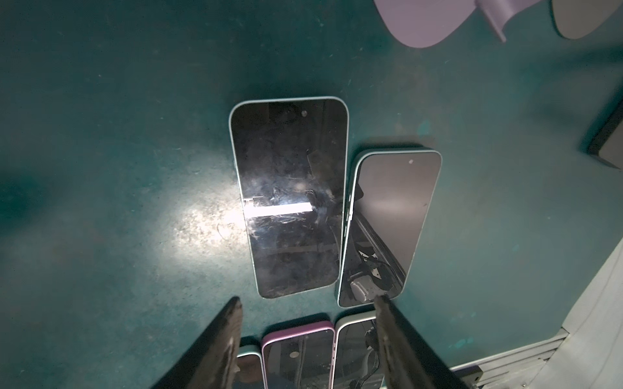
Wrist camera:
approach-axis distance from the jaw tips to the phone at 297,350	6.4 centimeters
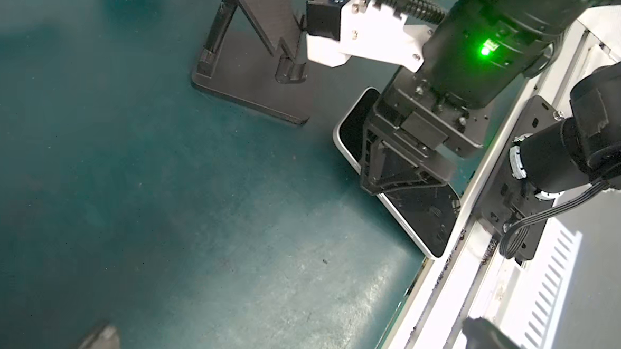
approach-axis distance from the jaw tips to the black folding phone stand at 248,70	27.1 centimeters
